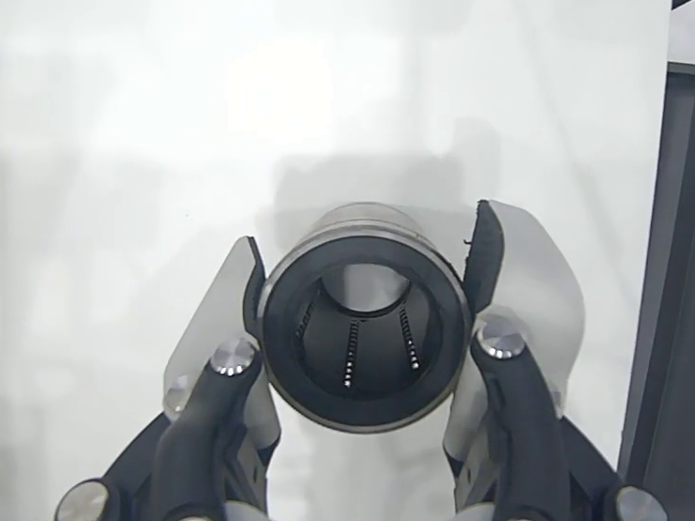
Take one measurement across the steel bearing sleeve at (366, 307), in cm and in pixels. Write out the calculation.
Real size ≈ 4.9 cm
Endpoints: (347, 431), (380, 220)
Apparent size = √((380 - 347)² + (431 - 220)²) = 214 px
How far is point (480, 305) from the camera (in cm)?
9.6
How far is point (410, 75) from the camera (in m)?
0.155
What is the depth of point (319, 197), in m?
0.162
